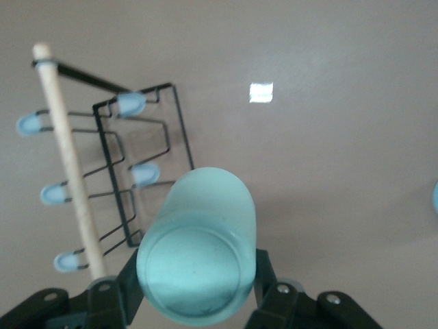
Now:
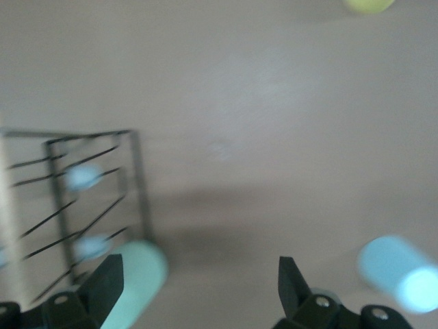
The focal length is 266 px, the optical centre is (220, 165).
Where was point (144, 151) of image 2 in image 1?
[187, 101]
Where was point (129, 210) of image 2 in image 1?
[178, 162]
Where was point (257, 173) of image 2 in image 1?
[306, 108]
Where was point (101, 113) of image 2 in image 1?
[144, 69]
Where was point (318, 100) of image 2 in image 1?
[367, 20]
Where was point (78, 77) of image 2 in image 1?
[119, 37]
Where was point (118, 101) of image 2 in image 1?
[158, 55]
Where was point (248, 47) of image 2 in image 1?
out of view
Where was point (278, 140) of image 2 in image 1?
[326, 70]
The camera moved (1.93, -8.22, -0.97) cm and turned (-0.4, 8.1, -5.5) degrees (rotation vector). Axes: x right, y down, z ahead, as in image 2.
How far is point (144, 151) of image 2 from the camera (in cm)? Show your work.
Same point in image 1: (187, 101)
Lens distortion: small
Without the rotation = (187, 101) rotated by (0.4, -8.1, 5.5) degrees = (154, 93)
Shift in y = 93 - 151 = -58 px
Pixels from centre = 93 - 165 = -72 px
Depth = (focal length × move down - pixels from centre × move ahead) / shift = (266 × (-8.22) - (-72) × (-0.97)) / (-58) = (-2186.52 - 69.84) / (-58) = -2256.36 / (-58) = 38.9 cm
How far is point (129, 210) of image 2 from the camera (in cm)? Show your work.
Same point in image 1: (178, 162)
Lens distortion: small
Without the rotation = (178, 162) rotated by (0.4, -8.1, 5.5) degrees = (139, 154)
Shift in y = 154 - 210 = -56 px
Pixels from centre = 154 - 165 = -11 px
Depth = (focal length × move down - pixels from centre × move ahead) / shift = (266 × (-8.22) - (-11) × (-0.97)) / (-56) = (-2186.52 - 10.67) / (-56) = -2197.19 / (-56) = 39.2 cm
